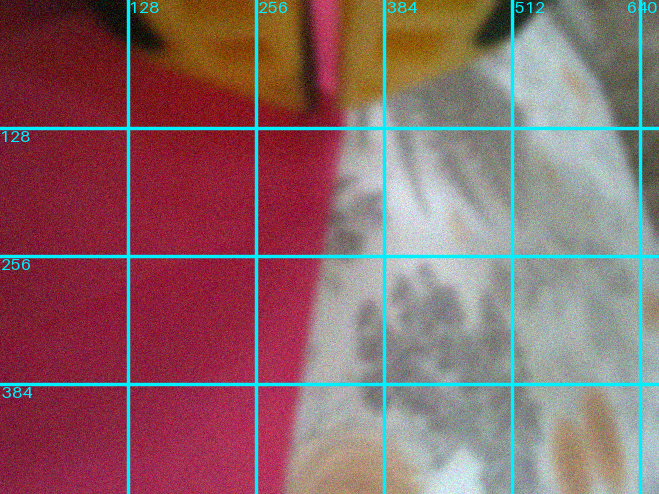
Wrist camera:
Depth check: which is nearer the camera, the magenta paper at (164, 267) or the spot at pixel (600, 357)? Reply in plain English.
The magenta paper at (164, 267), I think.

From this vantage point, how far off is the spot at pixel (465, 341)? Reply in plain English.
It's roughly 11.0 centimeters from the lens.

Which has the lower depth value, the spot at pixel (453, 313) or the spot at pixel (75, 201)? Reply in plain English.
It's the spot at pixel (75, 201).

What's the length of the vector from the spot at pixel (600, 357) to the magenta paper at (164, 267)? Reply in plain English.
~20.8 centimeters

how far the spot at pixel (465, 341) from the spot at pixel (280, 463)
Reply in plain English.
It's about 6.6 centimeters.

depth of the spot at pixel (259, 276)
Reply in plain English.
7.0 centimeters or so.

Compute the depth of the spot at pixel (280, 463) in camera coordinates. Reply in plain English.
Close to 6.3 centimeters.

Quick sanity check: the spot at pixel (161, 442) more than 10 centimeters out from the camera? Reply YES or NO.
NO

